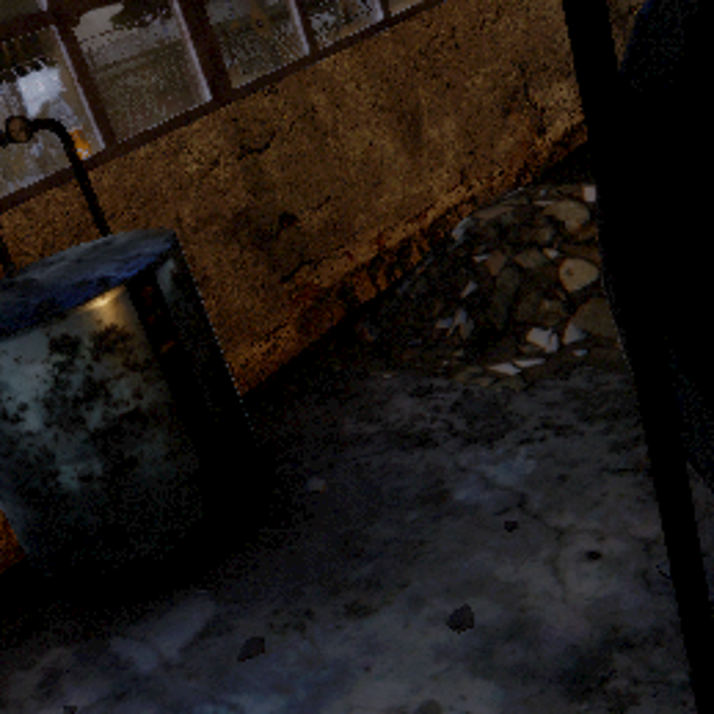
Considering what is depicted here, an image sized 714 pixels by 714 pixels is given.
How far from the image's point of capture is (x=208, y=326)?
6.27 meters

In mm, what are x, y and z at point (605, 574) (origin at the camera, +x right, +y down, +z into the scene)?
(1344, 1218, 5112)

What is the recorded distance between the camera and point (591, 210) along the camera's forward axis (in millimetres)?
8662

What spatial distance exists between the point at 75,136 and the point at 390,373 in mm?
16500

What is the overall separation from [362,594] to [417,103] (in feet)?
22.3

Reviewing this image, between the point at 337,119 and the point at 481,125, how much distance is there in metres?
2.64

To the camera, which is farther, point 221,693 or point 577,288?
point 577,288

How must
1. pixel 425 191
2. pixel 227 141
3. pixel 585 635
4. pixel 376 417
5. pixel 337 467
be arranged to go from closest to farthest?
pixel 585 635 → pixel 337 467 → pixel 376 417 → pixel 227 141 → pixel 425 191

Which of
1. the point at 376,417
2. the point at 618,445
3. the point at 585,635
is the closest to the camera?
the point at 585,635

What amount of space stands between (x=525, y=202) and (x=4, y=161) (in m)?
21.6

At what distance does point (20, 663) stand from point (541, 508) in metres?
3.65

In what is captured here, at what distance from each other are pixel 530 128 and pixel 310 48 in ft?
13.7

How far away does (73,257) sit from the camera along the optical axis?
259 inches

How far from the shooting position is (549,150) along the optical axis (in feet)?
42.0

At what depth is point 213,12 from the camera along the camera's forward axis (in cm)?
2534

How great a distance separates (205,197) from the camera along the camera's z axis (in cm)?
832

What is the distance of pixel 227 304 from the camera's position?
8589mm

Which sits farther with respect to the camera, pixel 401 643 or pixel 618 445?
pixel 618 445

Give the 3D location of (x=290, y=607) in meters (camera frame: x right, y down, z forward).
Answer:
(-0.44, 1.60, 5.55)

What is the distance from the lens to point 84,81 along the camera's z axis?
24.1 feet

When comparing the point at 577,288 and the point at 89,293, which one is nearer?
the point at 89,293

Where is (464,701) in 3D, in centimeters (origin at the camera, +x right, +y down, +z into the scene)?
(52, 175, 452)

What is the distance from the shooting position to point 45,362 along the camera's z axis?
17.3 ft
